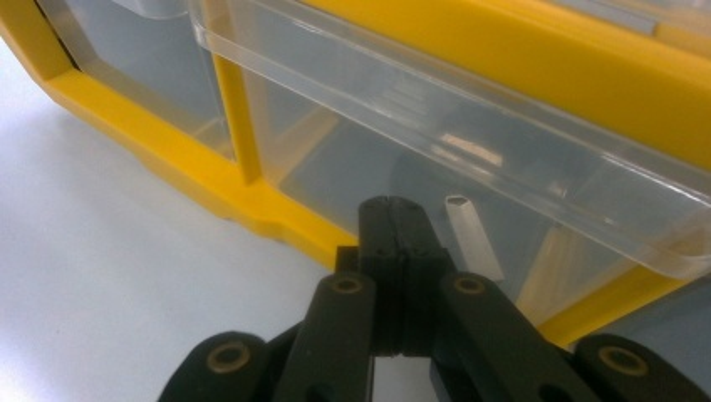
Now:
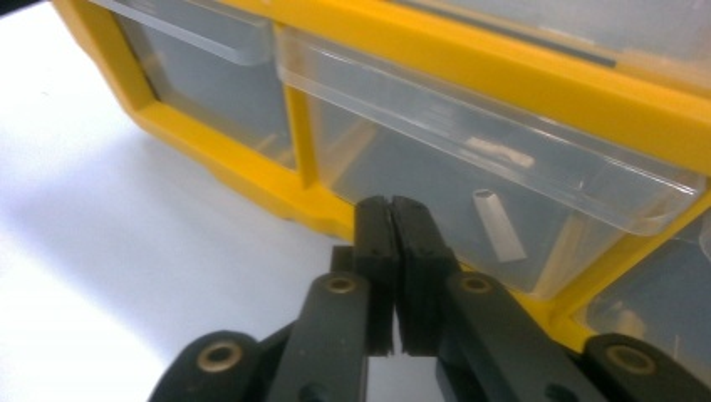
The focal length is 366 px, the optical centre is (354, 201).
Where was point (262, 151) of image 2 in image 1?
[199, 137]
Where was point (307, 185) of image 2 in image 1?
[249, 180]
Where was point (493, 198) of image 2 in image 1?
[468, 206]
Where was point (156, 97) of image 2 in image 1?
[74, 65]
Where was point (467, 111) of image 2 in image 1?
[441, 93]
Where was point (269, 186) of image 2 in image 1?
[203, 180]
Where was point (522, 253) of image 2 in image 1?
[499, 273]
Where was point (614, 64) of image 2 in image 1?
[657, 29]
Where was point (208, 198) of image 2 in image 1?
[134, 190]
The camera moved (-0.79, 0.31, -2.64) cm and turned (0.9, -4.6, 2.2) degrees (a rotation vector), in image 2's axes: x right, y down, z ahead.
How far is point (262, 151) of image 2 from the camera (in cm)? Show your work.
Match in image 1: (199, 137)
Lens distortion: small
Corrected for the turn = (199, 137) rotated by (-0.9, 4.6, -2.2) degrees = (231, 150)
Shift in x = 231 - 262 = -31 px
Pixels from centre = 231 - 354 = -123 px
Depth = (focal length * move right - pixels from centre * move ahead) / shift = (366 * (-0.79) - (-123) * (-2.64)) / (-31) = (-289.14 - 324.72) / (-31) = -613.86 / (-31) = 19.8 cm
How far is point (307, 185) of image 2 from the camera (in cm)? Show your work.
Match in image 1: (249, 180)
Lens distortion: small
Corrected for the turn = (249, 180) rotated by (-0.9, 4.6, -2.2) degrees = (280, 190)
Shift in x = 280 - 307 = -27 px
Pixels from centre = 280 - 354 = -74 px
Depth = (focal length * move right - pixels from centre * move ahead) / shift = (366 * (-0.79) - (-74) * (-2.64)) / (-27) = (-289.14 - 195.36) / (-27) = -484.5 / (-27) = 17.9 cm
